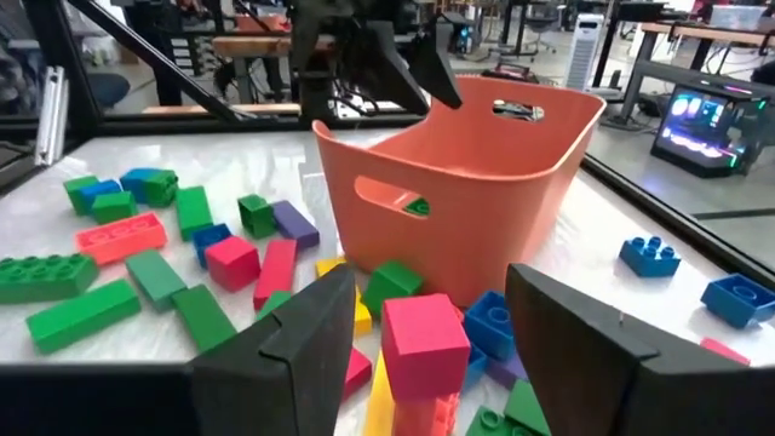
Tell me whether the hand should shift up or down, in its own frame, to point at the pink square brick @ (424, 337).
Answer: Down
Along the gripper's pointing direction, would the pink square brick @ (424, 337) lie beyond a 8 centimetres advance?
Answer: No
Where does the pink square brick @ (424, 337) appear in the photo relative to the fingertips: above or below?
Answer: Below
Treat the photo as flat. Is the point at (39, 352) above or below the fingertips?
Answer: Below
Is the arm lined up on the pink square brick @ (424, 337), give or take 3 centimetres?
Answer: No
